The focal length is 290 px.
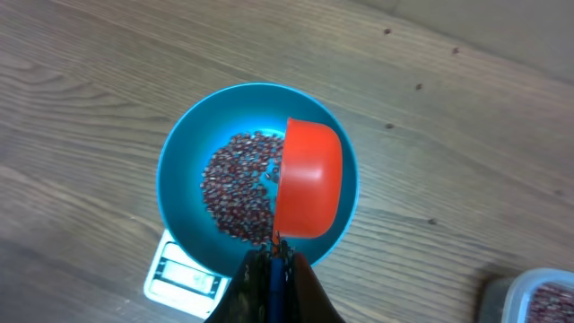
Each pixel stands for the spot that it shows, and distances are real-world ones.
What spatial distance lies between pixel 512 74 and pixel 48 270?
2.019 ft

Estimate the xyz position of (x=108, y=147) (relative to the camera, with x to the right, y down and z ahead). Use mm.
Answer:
(-207, -15, 339)

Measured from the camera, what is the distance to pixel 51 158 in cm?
33.2

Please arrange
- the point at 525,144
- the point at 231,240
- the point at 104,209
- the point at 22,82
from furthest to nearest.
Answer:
the point at 525,144 > the point at 22,82 > the point at 104,209 > the point at 231,240

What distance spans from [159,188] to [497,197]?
0.383 meters

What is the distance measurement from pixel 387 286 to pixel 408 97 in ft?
0.766

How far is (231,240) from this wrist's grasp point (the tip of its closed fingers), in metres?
0.197

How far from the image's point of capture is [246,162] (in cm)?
29.7

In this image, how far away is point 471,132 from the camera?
0.371 m

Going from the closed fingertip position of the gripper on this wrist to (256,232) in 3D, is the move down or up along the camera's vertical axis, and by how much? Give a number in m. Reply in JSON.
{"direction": "down", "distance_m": 0.036}

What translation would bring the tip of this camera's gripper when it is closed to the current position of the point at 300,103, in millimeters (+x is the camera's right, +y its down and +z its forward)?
(15, -86, 171)

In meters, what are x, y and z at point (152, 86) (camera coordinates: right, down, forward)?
(-0.163, -0.091, 0.358)

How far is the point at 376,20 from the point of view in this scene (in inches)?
15.66

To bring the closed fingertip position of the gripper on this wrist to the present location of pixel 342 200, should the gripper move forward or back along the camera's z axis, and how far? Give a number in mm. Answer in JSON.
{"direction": "forward", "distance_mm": 166}

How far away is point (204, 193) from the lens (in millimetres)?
288

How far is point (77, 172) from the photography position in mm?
331

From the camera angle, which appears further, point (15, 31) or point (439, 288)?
point (15, 31)

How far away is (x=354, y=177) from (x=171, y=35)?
30.0 cm

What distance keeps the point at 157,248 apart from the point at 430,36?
1.441ft

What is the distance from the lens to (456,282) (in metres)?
0.331

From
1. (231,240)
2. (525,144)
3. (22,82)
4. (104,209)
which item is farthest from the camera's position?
(525,144)

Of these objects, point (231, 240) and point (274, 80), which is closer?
point (231, 240)

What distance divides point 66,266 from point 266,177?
238mm

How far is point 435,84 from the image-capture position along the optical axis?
1.253 feet

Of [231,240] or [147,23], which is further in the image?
[147,23]

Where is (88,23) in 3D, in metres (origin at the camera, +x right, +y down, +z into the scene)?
(-0.253, -0.176, 0.371)

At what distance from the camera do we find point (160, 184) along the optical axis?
9.29 inches
